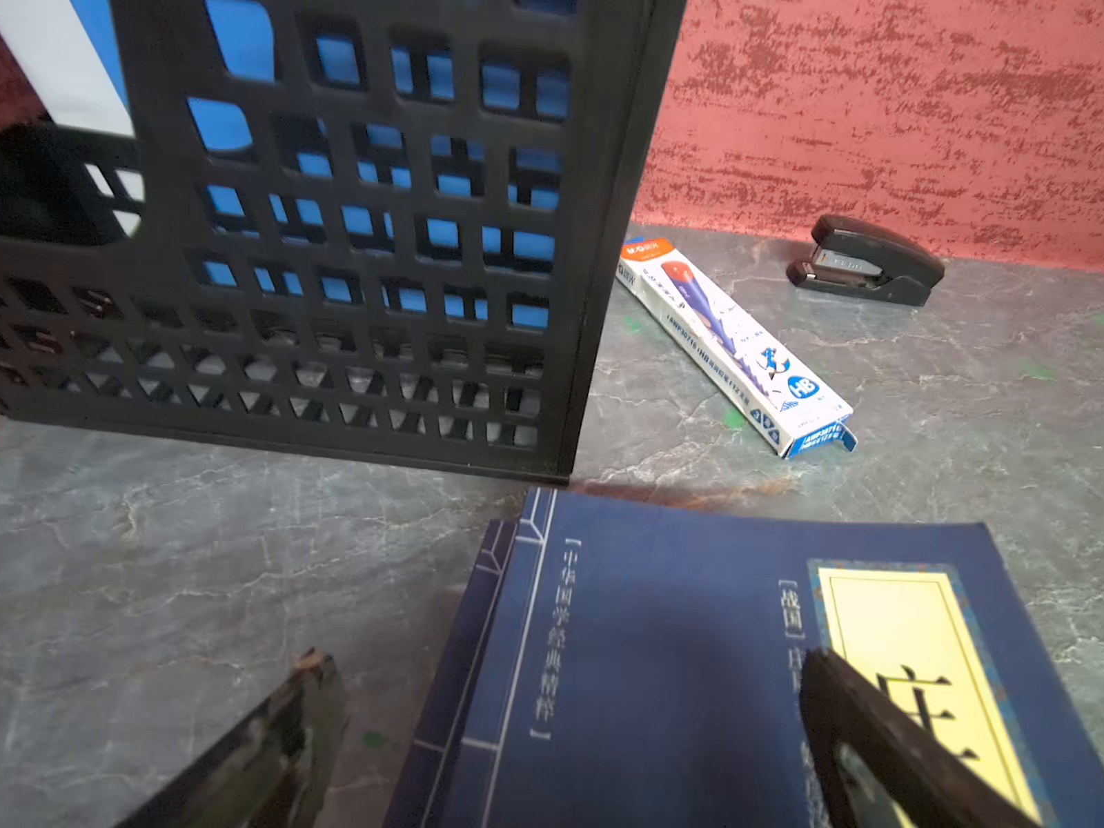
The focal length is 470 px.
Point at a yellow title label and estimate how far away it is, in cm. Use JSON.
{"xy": [896, 622], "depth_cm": 11.4}
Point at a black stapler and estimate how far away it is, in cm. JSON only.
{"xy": [869, 263], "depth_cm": 35.3}
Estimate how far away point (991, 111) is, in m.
0.37
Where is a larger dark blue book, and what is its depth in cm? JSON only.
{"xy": [662, 613], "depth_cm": 12.8}
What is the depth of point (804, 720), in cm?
9.4
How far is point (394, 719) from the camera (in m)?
0.15
